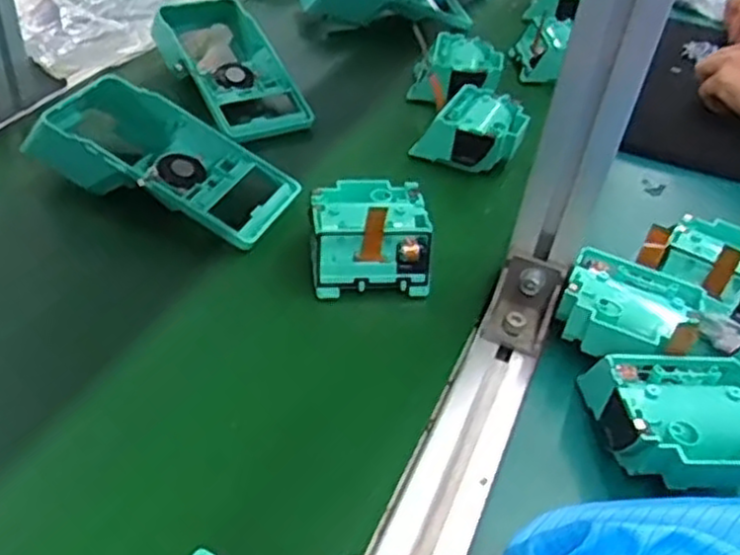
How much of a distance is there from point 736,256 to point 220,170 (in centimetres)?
34.1

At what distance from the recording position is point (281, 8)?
0.828 metres

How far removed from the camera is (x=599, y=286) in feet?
1.380

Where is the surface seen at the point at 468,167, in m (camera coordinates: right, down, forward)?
(0.079, -0.088, 0.584)

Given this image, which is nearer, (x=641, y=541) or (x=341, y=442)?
(x=641, y=541)

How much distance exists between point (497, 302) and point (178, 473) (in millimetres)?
232

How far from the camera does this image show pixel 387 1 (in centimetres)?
80.6

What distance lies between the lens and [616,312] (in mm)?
410

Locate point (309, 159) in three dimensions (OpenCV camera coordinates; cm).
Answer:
(-5.3, -10.2, 62.7)

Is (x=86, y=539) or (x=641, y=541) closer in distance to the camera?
(x=641, y=541)

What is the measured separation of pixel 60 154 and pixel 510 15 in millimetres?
613

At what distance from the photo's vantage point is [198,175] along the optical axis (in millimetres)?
520

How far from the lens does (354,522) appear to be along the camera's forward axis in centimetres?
46.1

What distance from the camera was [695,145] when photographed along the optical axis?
0.651m

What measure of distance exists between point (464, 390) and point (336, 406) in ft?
0.319

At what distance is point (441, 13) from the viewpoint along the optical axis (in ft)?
2.677

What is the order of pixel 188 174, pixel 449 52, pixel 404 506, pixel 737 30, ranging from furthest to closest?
pixel 737 30 > pixel 449 52 > pixel 188 174 > pixel 404 506

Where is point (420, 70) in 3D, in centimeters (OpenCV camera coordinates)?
(4.8, -19.8, 69.6)

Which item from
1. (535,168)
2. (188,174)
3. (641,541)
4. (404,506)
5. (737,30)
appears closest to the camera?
(641,541)

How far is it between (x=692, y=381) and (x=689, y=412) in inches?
0.96

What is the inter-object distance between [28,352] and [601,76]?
38.1 cm

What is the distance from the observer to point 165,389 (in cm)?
47.2
